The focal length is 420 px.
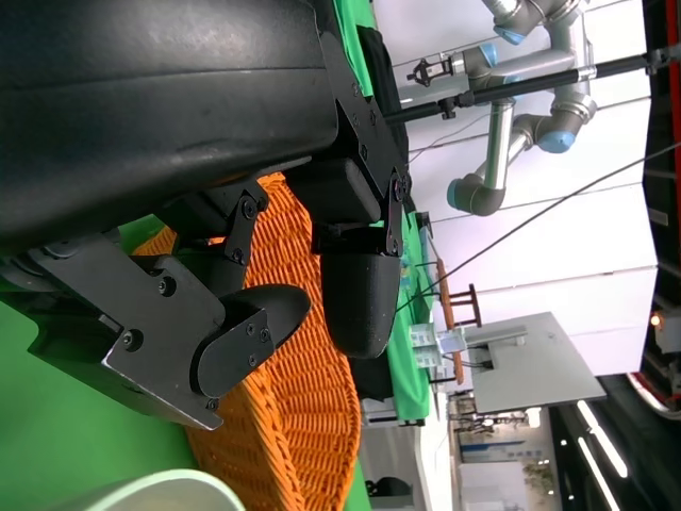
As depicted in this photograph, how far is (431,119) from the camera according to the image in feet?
6.091

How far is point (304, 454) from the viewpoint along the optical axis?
41.3 cm

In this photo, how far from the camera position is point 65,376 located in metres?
0.235

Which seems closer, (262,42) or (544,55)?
(262,42)

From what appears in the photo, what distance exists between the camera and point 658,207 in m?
4.351

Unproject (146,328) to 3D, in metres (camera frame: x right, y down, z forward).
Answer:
(-0.040, 0.014, 0.083)

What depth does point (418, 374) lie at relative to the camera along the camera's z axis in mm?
1007

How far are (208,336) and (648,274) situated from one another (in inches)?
89.76

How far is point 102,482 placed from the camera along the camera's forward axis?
244mm

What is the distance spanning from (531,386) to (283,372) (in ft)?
3.520

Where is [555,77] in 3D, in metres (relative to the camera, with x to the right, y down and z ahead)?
(0.376, -0.324, 0.747)

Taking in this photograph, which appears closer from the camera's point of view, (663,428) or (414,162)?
(414,162)

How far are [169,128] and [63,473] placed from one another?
24.4 centimetres

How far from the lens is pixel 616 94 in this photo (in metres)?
1.690

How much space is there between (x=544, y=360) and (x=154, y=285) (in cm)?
149.8

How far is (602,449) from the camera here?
4851mm

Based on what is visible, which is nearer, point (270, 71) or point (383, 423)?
point (270, 71)
